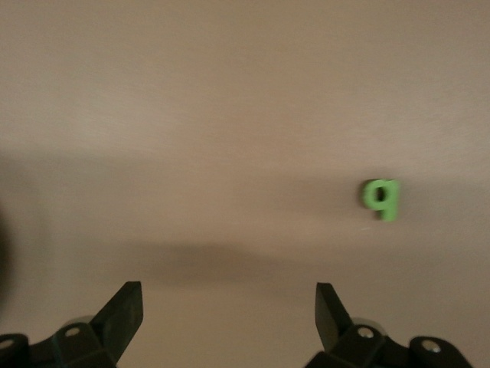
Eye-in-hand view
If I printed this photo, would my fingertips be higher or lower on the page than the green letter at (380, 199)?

The fingertips are lower in the photo.

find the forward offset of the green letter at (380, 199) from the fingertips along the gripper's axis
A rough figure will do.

It's 7 cm.

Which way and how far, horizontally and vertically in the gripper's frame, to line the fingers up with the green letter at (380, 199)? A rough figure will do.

The gripper should go 12 cm right and 5 cm up.

